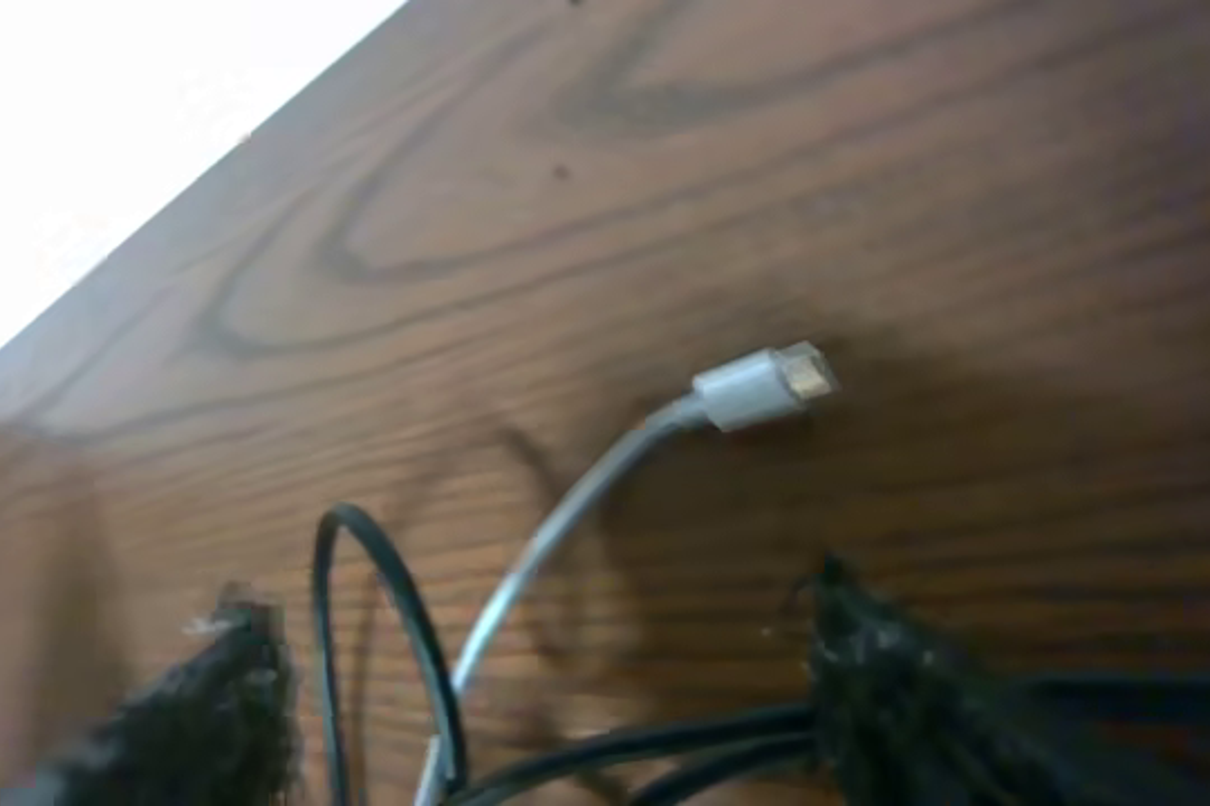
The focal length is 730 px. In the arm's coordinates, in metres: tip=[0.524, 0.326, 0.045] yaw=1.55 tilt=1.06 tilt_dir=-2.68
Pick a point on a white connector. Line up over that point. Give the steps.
White connector: pixel (765, 388)
Spot straight below the gripper: (703, 690)
Gap right in the picture ≈ 0.019 m
Gap up in the picture ≈ 0.052 m
Picture right, in the arm's axes = (cos(yaw), sin(yaw)) = (cos(1.55), sin(1.55)) = (0.021, 1.000)
Picture up, in the arm's axes = (-sin(yaw), cos(yaw)) = (-1.000, 0.021)
Move = gap right × picture right + gap up × picture up = 0.019 × (0.021, 1.000) + 0.052 × (-1.000, 0.021) = (-0.052, 0.020) m
Target = tip + move = (0.524, 0.326) + (-0.052, 0.020) = (0.472, 0.346) m
Distance to move = √((-0.052)² + 0.020²) = 0.056 m
Lined up before the move (within 0.02 m)? 0.056 ≥ 0.02, so no
